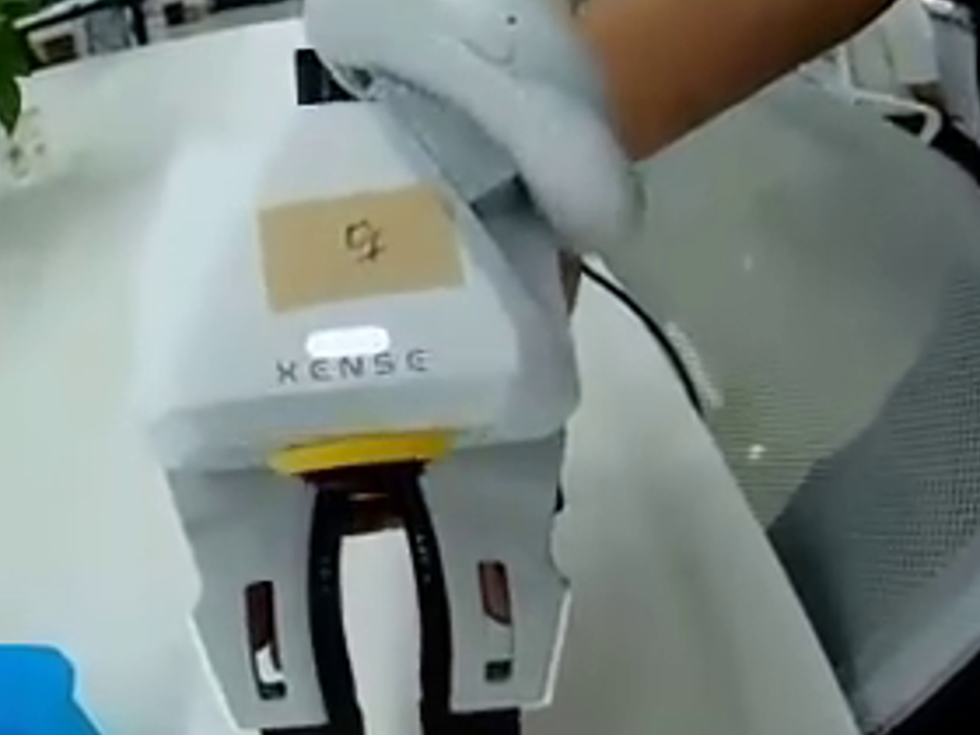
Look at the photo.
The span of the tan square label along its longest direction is 2.4 cm.
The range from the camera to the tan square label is 9.3 cm.
